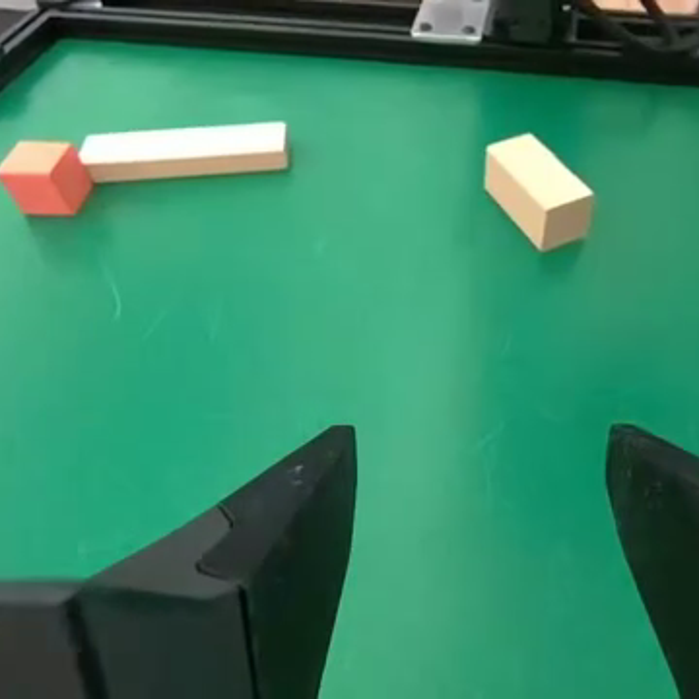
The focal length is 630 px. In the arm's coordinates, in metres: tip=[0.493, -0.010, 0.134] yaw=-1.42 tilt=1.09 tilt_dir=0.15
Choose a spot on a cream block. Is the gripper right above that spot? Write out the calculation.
Cream block: at (538, 191)
Going straight down, the gripper lands at: (456, 677)
Gap right in the picture ≈ 0.048 m
Gap up in the picture ≈ 0.215 m
Picture right, in the arm's axes = (cos(yaw), sin(yaw)) = (cos(-1.42), sin(-1.42)) = (0.150, -0.989)
Picture up, in the arm's axes = (-sin(yaw), cos(yaw)) = (0.989, 0.150)
Move = gap right × picture right + gap up × picture up = 0.048 × (0.150, -0.989) + 0.215 × (0.989, 0.150) = (0.220, -0.015) m
Goal = tip + move = (0.493, -0.010) + (0.220, -0.015) = (0.713, -0.025) m
Distance to move = √(0.220² + (-0.015)²) = 0.221 m
Lined up (within 0.02 m)? 0.221 ≥ 0.02, so no
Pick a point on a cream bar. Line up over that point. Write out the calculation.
Cream bar: at (183, 150)
Going straight down, the gripper lands at: (456, 677)
Gap right in the picture ≈ -0.151 m
Gap up in the picture ≈ 0.276 m
Picture right, in the arm's axes = (cos(yaw), sin(yaw)) = (cos(-1.42), sin(-1.42)) = (0.150, -0.989)
Picture up, in the arm's axes = (-sin(yaw), cos(yaw)) = (0.989, 0.150)
Move = gap right × picture right + gap up × picture up = -0.151 × (0.150, -0.989) + 0.276 × (0.989, 0.150) = (0.250, 0.191) m
Goal = tip + move = (0.493, -0.010) + (0.250, 0.191) = (0.743, 0.181) m
Distance to move = √(0.250² + 0.191²) = 0.315 m
Lined up before the move (within 0.02 m)? 0.315 ≥ 0.02, so no
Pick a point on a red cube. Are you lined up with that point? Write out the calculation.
Red cube: at (43, 175)
Going straight down, the gripper lands at: (456, 677)
Gap right in the picture ≈ -0.213 m
Gap up in the picture ≈ 0.236 m
Picture right, in the arm's axes = (cos(yaw), sin(yaw)) = (cos(-1.42), sin(-1.42)) = (0.150, -0.989)
Picture up, in the arm's axes = (-sin(yaw), cos(yaw)) = (0.989, 0.150)
Move = gap right × picture right + gap up × picture up = -0.213 × (0.150, -0.989) + 0.236 × (0.989, 0.150) = (0.201, 0.246) m
Goal = tip + move = (0.493, -0.010) + (0.201, 0.246) = (0.694, 0.236) m
Distance to move = √(0.201² + 0.246²) = 0.318 m
Lined up (within 0.02 m)? 0.318 ≥ 0.02, so no
